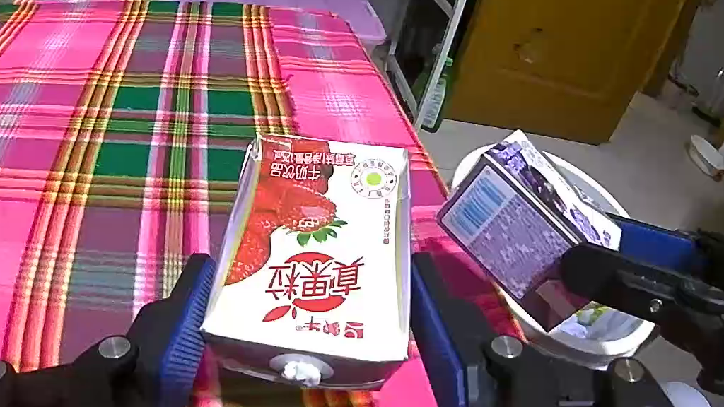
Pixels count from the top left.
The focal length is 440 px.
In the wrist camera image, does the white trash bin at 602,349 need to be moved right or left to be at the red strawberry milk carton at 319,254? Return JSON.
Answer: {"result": "left"}
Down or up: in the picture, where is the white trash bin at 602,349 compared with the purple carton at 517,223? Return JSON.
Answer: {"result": "down"}
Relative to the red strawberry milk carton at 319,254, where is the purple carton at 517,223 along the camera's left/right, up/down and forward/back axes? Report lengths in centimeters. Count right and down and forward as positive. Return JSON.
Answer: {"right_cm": 7.3, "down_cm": 0.0, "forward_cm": 3.4}
